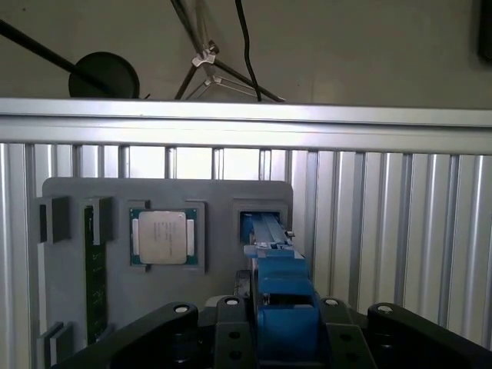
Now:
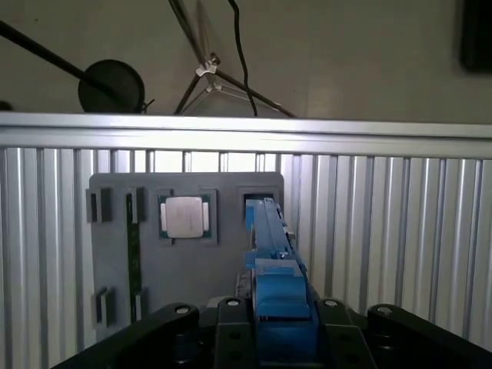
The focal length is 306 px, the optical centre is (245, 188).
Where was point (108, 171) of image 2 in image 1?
[69, 173]
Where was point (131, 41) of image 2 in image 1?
[125, 32]
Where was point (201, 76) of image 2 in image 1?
[198, 66]
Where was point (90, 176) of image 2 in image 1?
[44, 181]
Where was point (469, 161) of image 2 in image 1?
out of view
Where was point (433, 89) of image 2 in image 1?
[449, 86]
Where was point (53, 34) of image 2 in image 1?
[42, 24]
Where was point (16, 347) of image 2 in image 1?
out of view
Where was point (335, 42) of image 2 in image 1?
[344, 35]
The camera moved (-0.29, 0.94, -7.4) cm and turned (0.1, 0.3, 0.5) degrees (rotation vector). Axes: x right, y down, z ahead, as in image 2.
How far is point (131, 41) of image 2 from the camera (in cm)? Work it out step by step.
In image 1: (125, 32)
Lens distortion: small
Without the rotation = (125, 32) rotated by (-0.1, -0.3, -0.5) degrees = (122, 33)
Parallax in x = 122 - 131 = -9 px, too small to triangulate
Depth ≈ 109.4 cm
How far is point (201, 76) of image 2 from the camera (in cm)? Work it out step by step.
In image 1: (198, 66)
Lens distortion: small
Without the rotation = (198, 66) rotated by (-0.1, -0.3, -0.5) degrees = (195, 67)
Parallax in y = 67 - 76 = -9 px, too small to triangulate
Depth ≈ 76.2 cm
